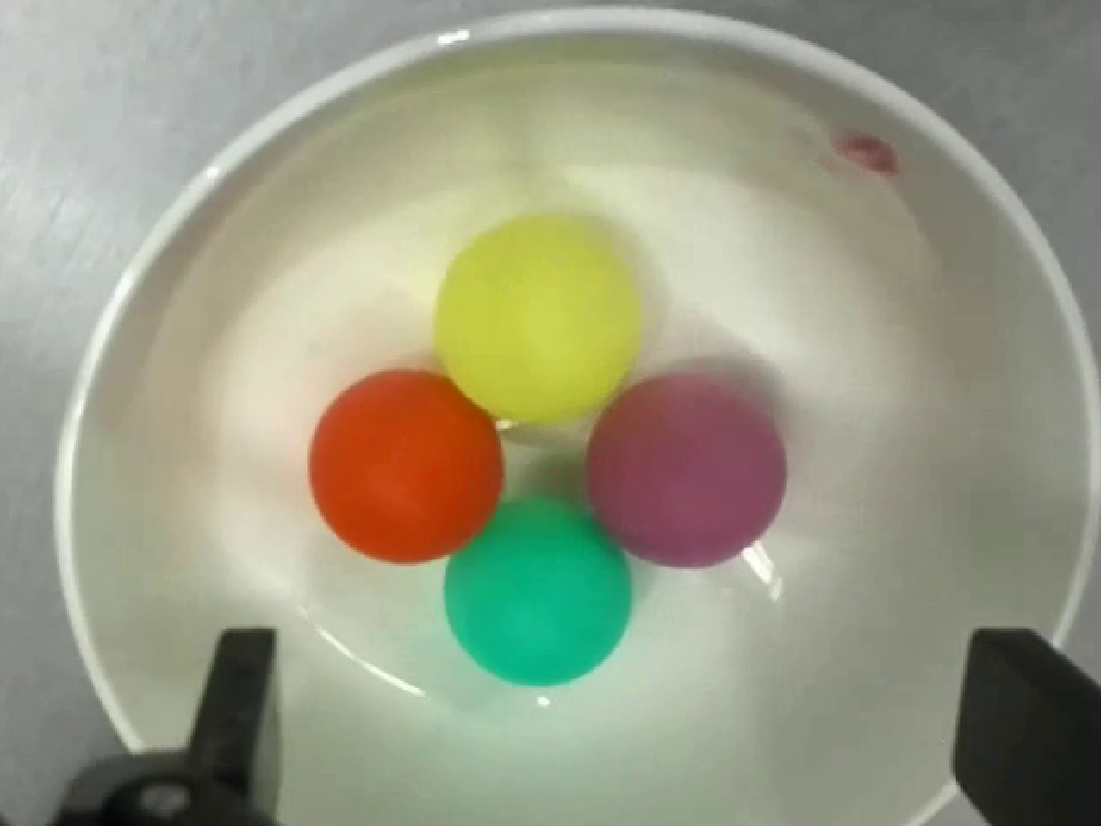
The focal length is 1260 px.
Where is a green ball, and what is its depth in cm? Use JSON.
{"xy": [538, 594], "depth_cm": 25.4}
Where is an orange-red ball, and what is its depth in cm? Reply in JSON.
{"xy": [407, 468], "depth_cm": 24.5}
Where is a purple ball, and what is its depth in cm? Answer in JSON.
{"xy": [684, 468], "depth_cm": 24.4}
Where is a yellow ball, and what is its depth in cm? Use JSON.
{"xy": [538, 321], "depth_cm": 23.2}
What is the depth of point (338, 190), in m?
0.233
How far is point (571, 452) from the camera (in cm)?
27.0
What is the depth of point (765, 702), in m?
0.269
